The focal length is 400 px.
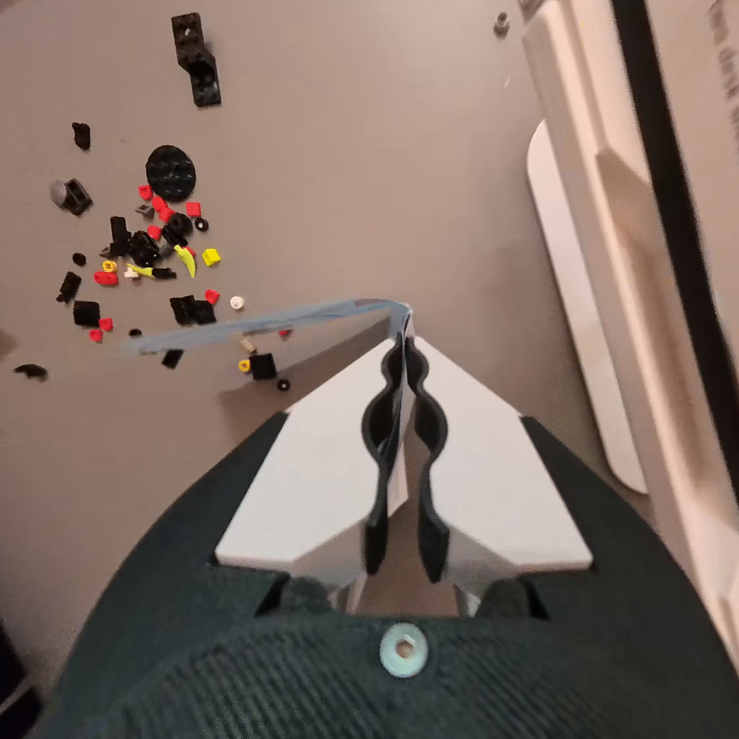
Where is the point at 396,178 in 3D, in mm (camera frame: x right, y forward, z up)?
(17, 231, 111)

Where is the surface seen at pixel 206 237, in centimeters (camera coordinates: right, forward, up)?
(-10.2, 26.7, 8.4)

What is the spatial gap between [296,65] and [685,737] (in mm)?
299

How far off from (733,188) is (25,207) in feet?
1.26

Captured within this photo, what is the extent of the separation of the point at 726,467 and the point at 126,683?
4.73 inches

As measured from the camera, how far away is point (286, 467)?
3.23 inches

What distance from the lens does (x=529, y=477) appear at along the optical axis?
0.08m

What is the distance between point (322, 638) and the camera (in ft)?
0.17

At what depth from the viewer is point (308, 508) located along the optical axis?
0.240 feet

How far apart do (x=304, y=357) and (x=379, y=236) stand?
0.09 m

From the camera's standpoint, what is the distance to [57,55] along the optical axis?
27.0 centimetres

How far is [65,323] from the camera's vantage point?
1.003 ft

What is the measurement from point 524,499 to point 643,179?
0.07m

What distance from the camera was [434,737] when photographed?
0.138ft

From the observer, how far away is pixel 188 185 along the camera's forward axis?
0.26 metres

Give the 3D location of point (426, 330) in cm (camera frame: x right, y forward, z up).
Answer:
(3.6, 24.1, 2.4)

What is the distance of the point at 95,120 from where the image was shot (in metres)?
0.27
